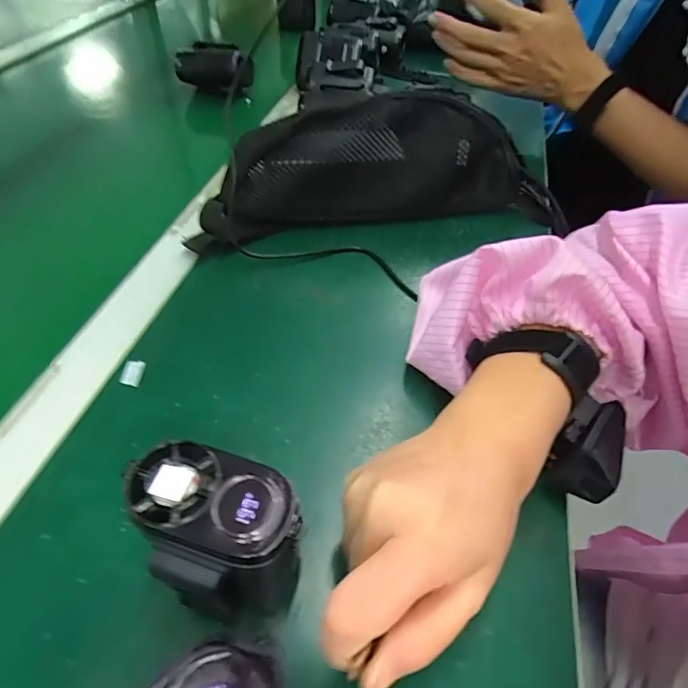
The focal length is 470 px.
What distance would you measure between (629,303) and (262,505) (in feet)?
0.745

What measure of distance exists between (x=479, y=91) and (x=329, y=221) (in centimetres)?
27.2

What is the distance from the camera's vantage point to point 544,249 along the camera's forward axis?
10.53 inches

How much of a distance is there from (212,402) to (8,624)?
145 mm

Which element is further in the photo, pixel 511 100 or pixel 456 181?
pixel 511 100

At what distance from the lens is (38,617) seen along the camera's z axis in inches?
8.64

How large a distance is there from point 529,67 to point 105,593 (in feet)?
1.987

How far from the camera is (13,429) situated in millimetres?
282

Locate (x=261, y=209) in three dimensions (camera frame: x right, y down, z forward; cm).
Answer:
(-7.2, -11.7, 40.8)

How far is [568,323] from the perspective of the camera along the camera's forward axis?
265 mm

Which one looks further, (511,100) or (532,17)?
(511,100)

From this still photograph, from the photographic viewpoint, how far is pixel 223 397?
0.306m

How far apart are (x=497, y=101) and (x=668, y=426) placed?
0.425 meters

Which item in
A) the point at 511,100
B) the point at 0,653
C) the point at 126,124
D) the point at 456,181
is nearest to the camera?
the point at 0,653

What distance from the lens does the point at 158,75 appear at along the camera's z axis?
105.1cm

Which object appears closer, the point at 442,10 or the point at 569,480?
the point at 569,480

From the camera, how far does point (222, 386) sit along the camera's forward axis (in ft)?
1.024

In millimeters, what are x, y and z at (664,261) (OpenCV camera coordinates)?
(181, -47, 264)

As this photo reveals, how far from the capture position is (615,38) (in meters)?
0.540

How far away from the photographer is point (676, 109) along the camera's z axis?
1.607ft

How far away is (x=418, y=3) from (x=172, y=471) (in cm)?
74.8

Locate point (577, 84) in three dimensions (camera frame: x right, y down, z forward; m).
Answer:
(0.268, -0.298, 0.535)

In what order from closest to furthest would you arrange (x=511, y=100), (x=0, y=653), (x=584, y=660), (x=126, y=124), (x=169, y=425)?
(x=0, y=653) → (x=169, y=425) → (x=584, y=660) → (x=511, y=100) → (x=126, y=124)
